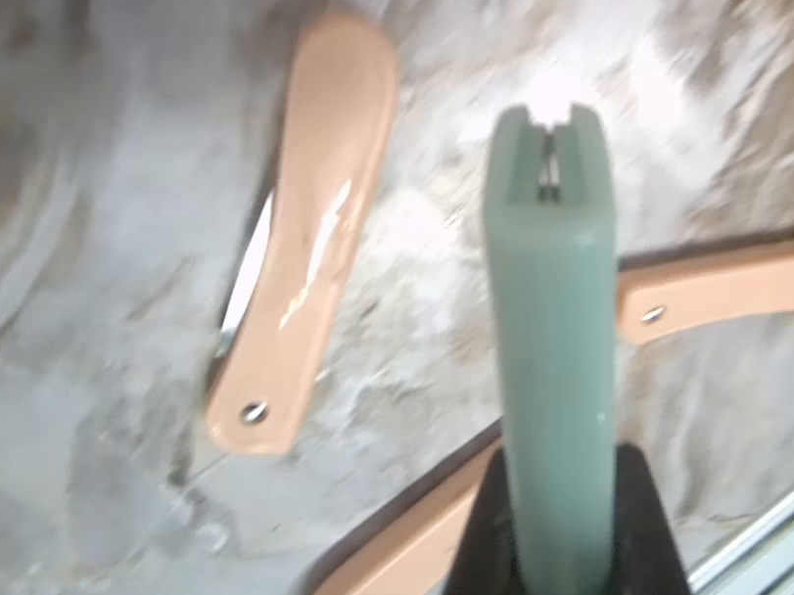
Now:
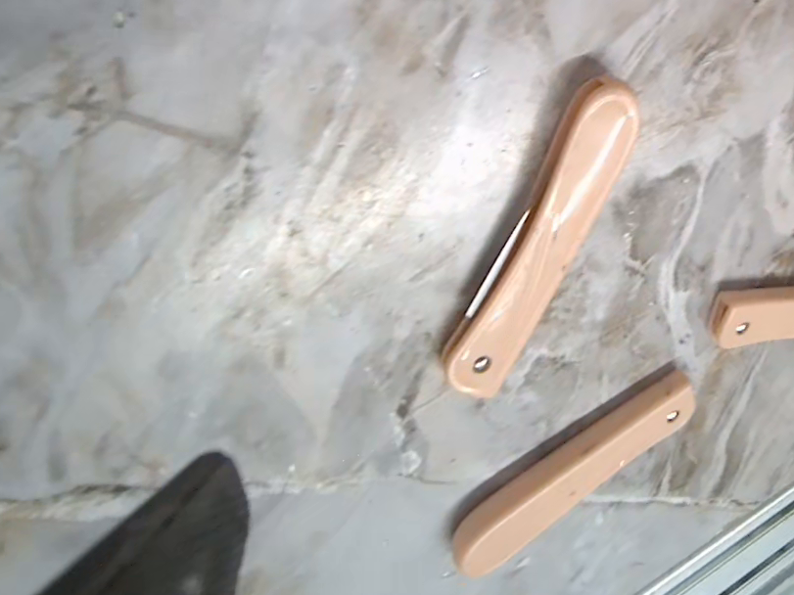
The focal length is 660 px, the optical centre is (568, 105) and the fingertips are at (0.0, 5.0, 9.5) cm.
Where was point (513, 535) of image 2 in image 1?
out of view
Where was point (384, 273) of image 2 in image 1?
[82, 316]
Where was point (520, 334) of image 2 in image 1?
[301, 369]
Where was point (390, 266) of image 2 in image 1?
[88, 306]
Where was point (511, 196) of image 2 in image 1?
[246, 193]
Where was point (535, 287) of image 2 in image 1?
[303, 309]
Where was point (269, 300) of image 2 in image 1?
out of view
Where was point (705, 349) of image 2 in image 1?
[618, 346]
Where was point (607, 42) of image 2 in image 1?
out of view
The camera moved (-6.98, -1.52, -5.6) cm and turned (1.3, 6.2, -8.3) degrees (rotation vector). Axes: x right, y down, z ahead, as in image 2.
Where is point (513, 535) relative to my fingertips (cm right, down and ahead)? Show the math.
Match in image 1: out of view, so can't triangulate
Depth ≈ 22.5 cm
Right of the camera ≈ -1.9 cm
Down from the camera ≈ 13.7 cm
From the fingertips = (right, down, depth) - fingertips = (-1.9, 13.7, 22.5) - (0.0, 5.0, 9.5) = (-1.9, 8.7, 13.0) cm
Between the fingers? no
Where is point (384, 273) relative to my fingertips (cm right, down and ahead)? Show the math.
Match in image 1: (82, 316)
Lens distortion: small
Without the rotation = (82, 316) rotated by (-1.3, -6.2, 8.3) degrees = (-72, 268)
Shift in x = -72 - 384 = -456 px
Pixels from centre = -72 - 568 = -640 px
Depth = (focal length * move right - pixels from centre * move ahead) / shift = (660 * (-6.98) - (-640) * (-5.6)) / (-456) = (-4606.8 - 3584) / (-456) = -8190.8 / (-456) = 18.0 cm
Right of the camera ≈ -5.0 cm
Down from the camera ≈ 4.3 cm
From the fingertips = (right, down, depth) - fingertips = (-5.0, 4.3, 18.0) - (0.0, 5.0, 9.5) = (-5.0, -0.7, 8.5) cm
Between the fingers? no
